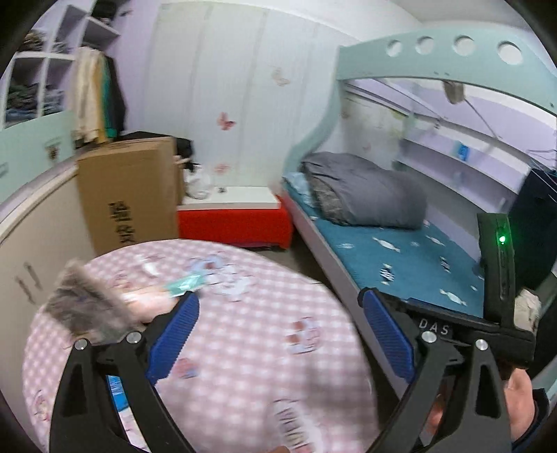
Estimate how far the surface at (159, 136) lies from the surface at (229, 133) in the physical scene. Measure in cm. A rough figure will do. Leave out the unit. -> 50
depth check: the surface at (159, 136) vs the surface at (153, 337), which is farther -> surface at (159, 136)
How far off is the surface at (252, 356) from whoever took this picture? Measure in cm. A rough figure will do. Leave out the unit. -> 25
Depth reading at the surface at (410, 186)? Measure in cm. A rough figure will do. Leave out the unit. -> 127
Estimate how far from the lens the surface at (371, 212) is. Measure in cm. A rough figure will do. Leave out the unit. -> 120
